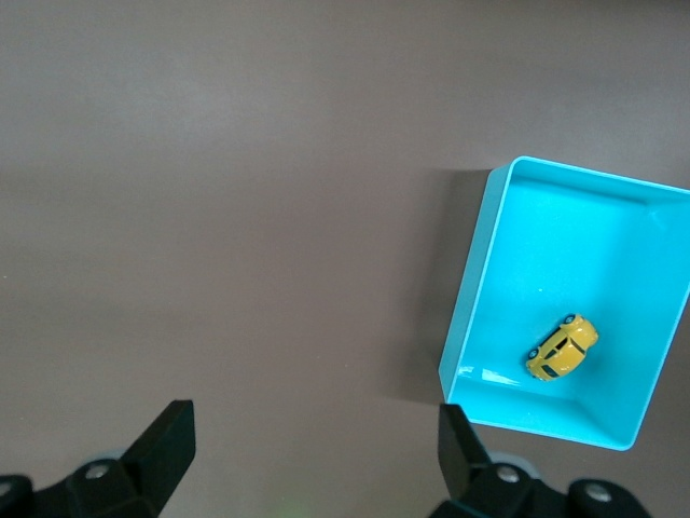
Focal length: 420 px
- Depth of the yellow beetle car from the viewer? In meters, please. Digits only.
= 0.559
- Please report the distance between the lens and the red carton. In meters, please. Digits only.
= Not in view.
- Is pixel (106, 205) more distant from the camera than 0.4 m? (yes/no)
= Yes.
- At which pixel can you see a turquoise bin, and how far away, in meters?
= (473, 291), 0.488 m
